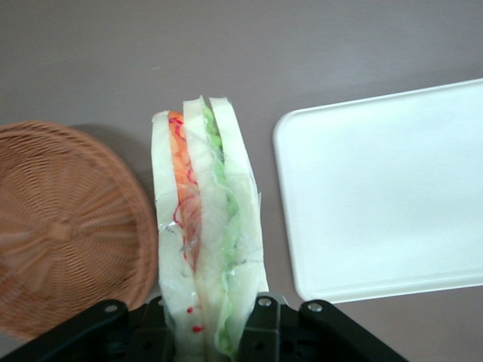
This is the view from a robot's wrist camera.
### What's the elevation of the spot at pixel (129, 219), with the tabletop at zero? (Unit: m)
0.016m

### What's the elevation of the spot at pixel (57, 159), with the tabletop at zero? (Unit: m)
0.016m

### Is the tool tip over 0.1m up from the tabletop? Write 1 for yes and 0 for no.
1

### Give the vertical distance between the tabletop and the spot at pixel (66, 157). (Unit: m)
0.016m

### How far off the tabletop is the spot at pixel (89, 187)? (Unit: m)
0.016m

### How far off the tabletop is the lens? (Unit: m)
0.388m

